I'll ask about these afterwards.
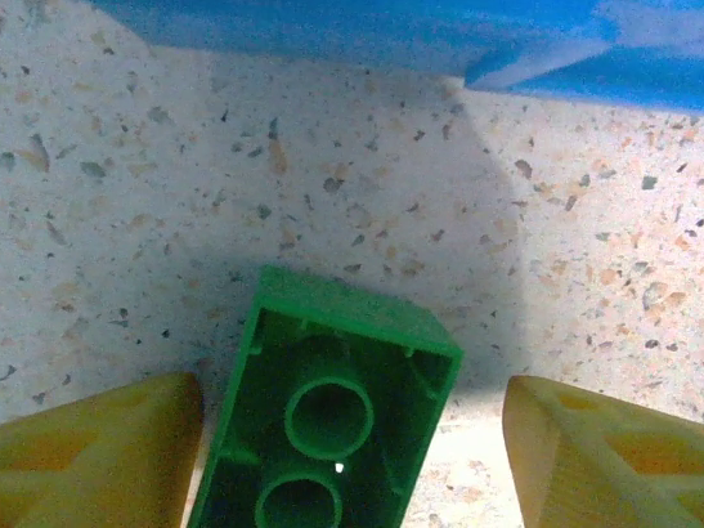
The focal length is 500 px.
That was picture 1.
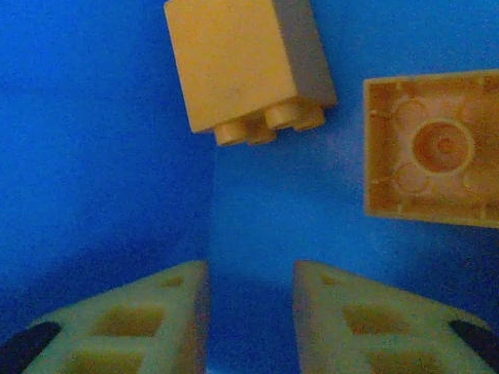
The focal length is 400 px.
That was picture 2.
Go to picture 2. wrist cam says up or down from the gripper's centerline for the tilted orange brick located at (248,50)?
Up.
